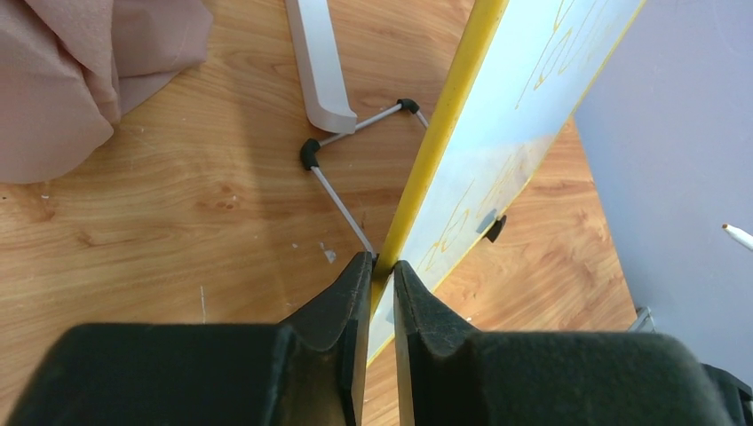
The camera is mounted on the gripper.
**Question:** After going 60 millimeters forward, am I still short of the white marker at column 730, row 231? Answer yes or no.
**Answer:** yes

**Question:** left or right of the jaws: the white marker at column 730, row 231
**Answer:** Right, judging by the image.

